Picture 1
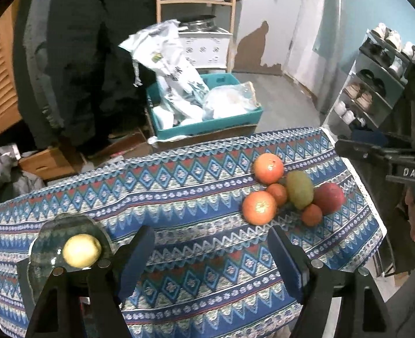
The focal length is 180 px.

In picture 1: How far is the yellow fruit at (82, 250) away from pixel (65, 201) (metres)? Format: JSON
{"value_m": 0.157}

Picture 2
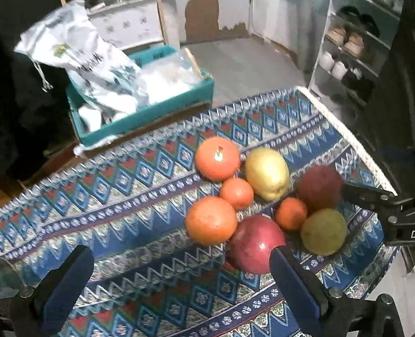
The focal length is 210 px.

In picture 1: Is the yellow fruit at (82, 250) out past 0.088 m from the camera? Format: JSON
{"value": true}

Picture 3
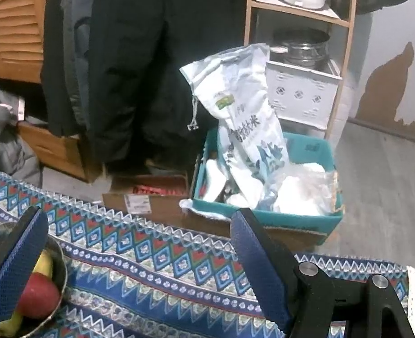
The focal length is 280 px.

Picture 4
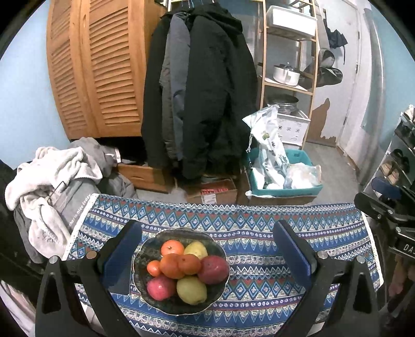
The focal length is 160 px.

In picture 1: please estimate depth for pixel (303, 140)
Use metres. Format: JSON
{"value_m": 0.453}

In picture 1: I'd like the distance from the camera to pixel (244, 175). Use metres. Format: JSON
{"value_m": 0.387}

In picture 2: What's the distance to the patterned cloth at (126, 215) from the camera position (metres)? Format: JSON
{"value_m": 0.288}

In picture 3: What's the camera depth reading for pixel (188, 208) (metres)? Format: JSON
{"value_m": 0.614}

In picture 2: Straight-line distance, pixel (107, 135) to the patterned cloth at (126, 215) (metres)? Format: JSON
{"value_m": 0.223}

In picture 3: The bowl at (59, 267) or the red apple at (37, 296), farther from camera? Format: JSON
{"value": "bowl"}

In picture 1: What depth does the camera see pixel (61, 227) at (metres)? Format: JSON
{"value_m": 0.247}

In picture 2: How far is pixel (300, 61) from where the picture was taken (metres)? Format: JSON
{"value_m": 1.252}

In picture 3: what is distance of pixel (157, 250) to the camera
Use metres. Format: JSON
{"value_m": 0.457}

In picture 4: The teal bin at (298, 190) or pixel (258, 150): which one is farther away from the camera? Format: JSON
{"value": "pixel (258, 150)"}

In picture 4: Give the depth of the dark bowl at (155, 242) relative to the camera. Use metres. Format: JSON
{"value_m": 0.409}

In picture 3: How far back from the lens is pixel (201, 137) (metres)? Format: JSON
{"value_m": 0.716}

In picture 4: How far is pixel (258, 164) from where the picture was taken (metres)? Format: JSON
{"value_m": 0.713}

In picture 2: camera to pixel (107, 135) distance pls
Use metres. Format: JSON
{"value_m": 0.426}

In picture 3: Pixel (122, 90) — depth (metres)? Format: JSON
{"value_m": 0.581}

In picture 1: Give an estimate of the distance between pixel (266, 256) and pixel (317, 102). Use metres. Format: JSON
{"value_m": 1.528}

